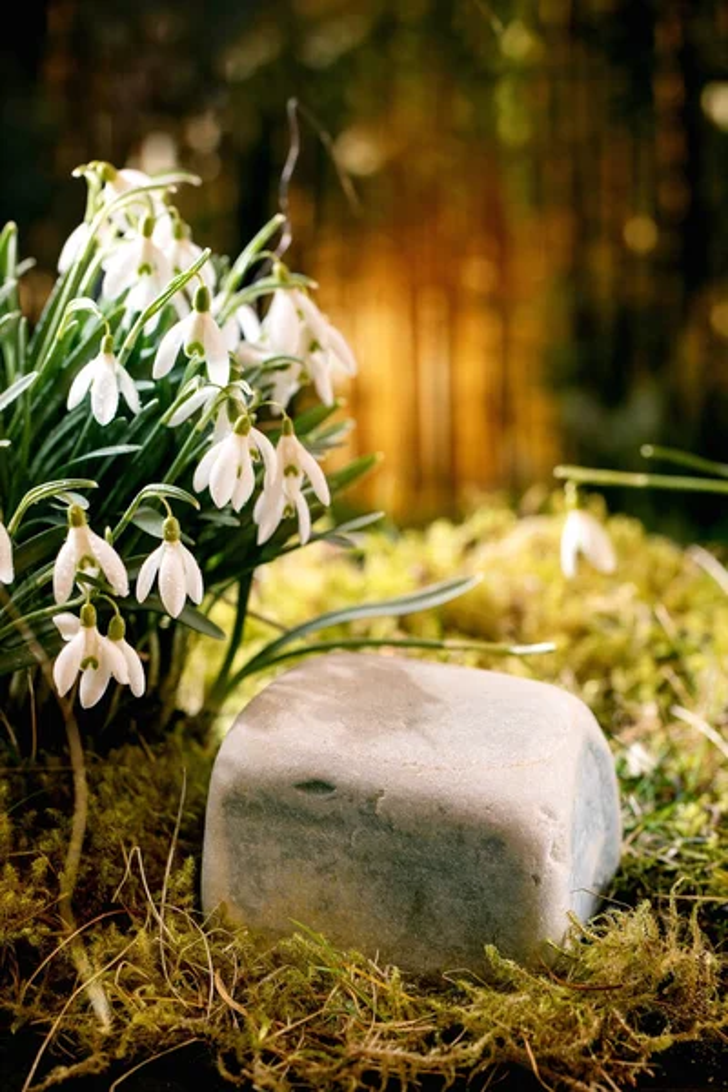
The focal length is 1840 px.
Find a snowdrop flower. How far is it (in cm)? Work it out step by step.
Pixel: (290, 488)
Edge pixels: (266, 541), (292, 423)
Apparent size = √((292 - 266)² + (541 - 423)²) = 121 px
True size ≈ 3.2 cm
Depth = focal length × true size / apparent size = 1840 × 3.2 / 121 = 48.7 cm
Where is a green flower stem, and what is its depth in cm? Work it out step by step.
Pixel: (388, 645)
Edge pixels: (235, 674), (548, 641)
Apparent size = √((548 - 235)² + (674 - 641)²) = 315 px
True size ≈ 9.5 cm
Depth = focal length × true size / apparent size = 1840 × 9.5 / 315 = 55.5 cm
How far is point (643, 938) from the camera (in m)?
0.478
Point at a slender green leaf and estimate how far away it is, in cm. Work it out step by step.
Pixel: (368, 612)
Edge pixels: (248, 661), (479, 577)
Apparent size = √((479 - 248)² + (661 - 577)²) = 246 px
True size ≈ 7.6 cm
Depth = focal length × true size / apparent size = 1840 × 7.6 / 246 = 56.8 cm
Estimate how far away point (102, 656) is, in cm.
45.9
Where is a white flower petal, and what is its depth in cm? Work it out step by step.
Pixel: (173, 579)
Edge pixels: (171, 543), (173, 617)
Apparent size = √((173 - 171)² + (617 - 543)²) = 74 px
True size ≈ 1.9 cm
Depth = focal length × true size / apparent size = 1840 × 1.9 / 74 = 47.2 cm
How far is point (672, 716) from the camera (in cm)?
65.2
